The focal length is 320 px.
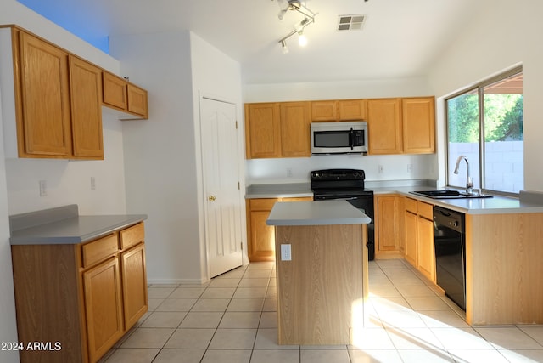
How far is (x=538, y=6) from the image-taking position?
2.53m

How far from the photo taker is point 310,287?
7.26ft

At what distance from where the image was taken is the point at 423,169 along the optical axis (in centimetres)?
475

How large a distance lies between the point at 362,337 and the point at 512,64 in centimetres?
268

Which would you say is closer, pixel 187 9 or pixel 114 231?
pixel 114 231

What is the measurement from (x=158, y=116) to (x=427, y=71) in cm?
367

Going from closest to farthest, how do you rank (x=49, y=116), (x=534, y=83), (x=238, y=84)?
(x=49, y=116) < (x=534, y=83) < (x=238, y=84)

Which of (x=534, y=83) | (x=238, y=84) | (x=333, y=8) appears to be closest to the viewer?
(x=534, y=83)

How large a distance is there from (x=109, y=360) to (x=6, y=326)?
0.65 m

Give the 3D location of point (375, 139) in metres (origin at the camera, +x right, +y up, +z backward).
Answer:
(1.44, 0.58, -4.45)

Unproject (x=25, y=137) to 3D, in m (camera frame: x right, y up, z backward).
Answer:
(-1.43, 0.26, -1.86)

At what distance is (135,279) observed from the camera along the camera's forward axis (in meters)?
2.46

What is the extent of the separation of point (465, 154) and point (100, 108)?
3.97m

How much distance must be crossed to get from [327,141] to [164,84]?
222 cm

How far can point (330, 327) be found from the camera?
2217 millimetres

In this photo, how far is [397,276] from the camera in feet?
11.6

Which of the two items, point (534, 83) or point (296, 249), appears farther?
point (534, 83)

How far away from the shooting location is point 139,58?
3.42m

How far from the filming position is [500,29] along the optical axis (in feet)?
9.75

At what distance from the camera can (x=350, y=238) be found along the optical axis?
220 centimetres

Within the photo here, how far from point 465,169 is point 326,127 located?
179 cm

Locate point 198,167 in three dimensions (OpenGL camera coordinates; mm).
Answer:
(-784, 156, -3467)

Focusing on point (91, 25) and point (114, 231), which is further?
point (91, 25)
